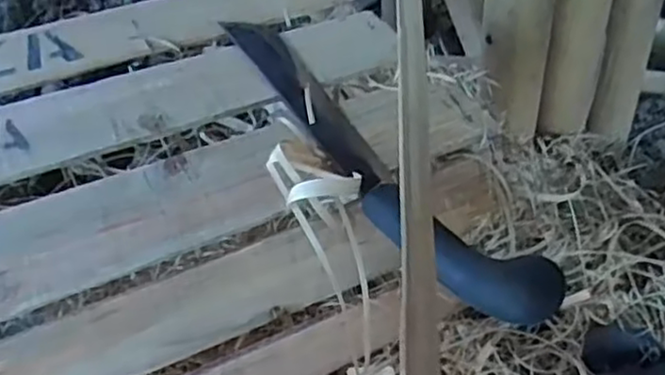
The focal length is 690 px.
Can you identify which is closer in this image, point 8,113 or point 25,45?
point 8,113

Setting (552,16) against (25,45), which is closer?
(25,45)

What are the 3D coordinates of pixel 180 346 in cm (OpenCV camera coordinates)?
(-11.3, 11.8, 51.5)

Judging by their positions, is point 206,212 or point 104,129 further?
point 104,129

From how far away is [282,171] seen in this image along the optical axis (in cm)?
47.7

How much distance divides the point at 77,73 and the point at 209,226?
23.0 centimetres

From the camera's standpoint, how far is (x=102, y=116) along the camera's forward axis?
55.9 cm

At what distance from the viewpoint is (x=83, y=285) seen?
446 millimetres

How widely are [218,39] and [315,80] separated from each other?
0.110 meters

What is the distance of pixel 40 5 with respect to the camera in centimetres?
138.3

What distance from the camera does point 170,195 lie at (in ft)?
1.630

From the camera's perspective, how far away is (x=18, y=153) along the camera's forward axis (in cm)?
52.8

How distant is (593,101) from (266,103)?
0.564 metres

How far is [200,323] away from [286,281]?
0.071 m

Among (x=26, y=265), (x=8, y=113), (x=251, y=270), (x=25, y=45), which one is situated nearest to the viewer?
(x=26, y=265)

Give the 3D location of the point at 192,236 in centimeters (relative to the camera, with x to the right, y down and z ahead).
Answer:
(-9.6, 3.4, 47.7)

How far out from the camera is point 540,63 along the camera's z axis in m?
0.868

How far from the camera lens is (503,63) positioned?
0.838 meters

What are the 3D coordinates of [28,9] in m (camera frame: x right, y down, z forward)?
(-0.601, -0.351, 1.372)

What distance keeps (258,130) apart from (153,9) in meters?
0.219

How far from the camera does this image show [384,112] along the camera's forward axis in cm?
55.9

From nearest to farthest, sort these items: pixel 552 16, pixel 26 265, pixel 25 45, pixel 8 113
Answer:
pixel 26 265
pixel 8 113
pixel 25 45
pixel 552 16

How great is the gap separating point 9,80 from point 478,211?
0.417 meters
